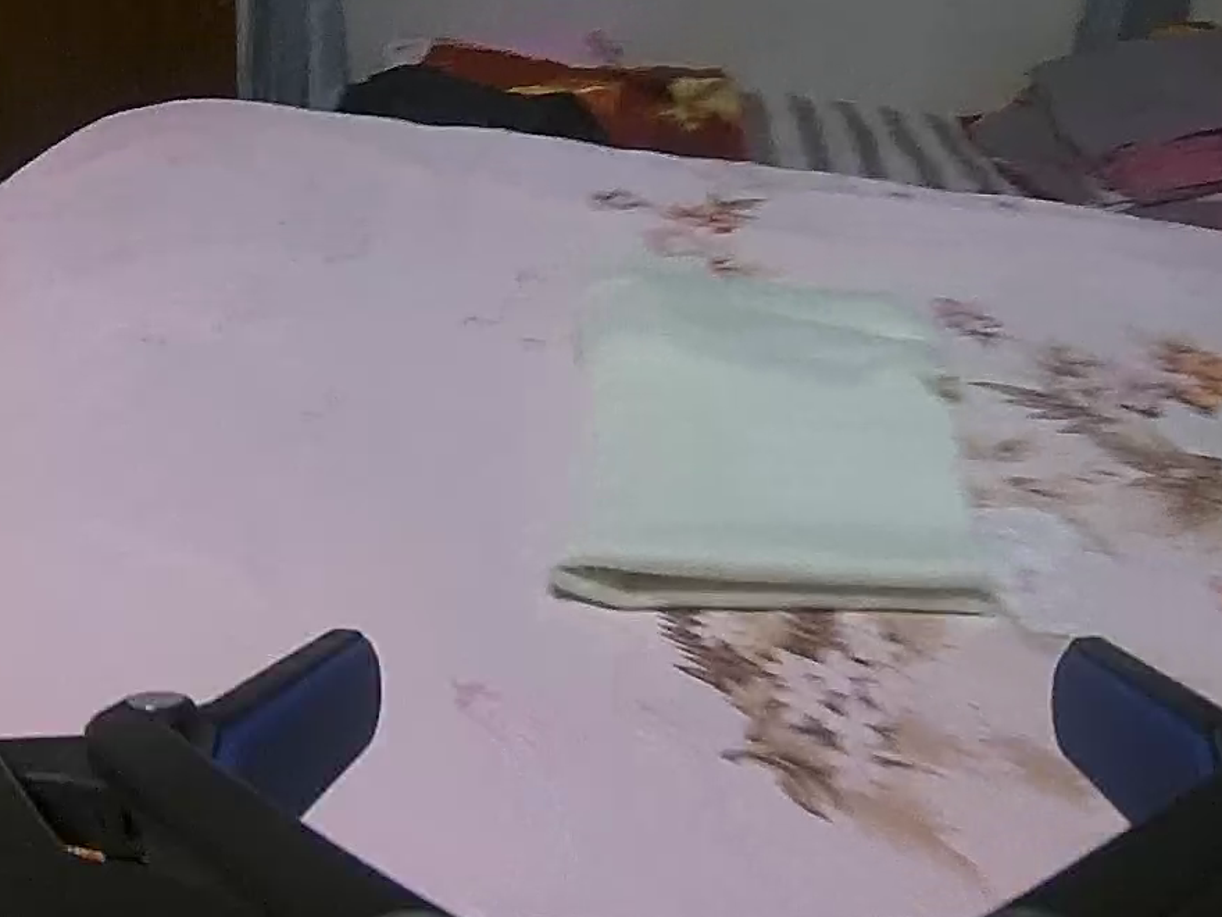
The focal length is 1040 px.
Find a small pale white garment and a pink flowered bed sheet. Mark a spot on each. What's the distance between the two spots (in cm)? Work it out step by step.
Small pale white garment: at (772, 453), depth: about 44.2 cm
Pink flowered bed sheet: at (232, 385), depth: about 48.0 cm
Gap across the image: about 27.1 cm
Depth gap = 48.0 - 44.2 = 3.8 cm
Distance = sqrt(gap across the image^2 + depth gap^2) = sqrt(27.1^2 + 3.8^2) = 27.4 cm
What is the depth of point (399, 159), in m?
0.769
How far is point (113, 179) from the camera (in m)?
0.666
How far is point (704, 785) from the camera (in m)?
0.323
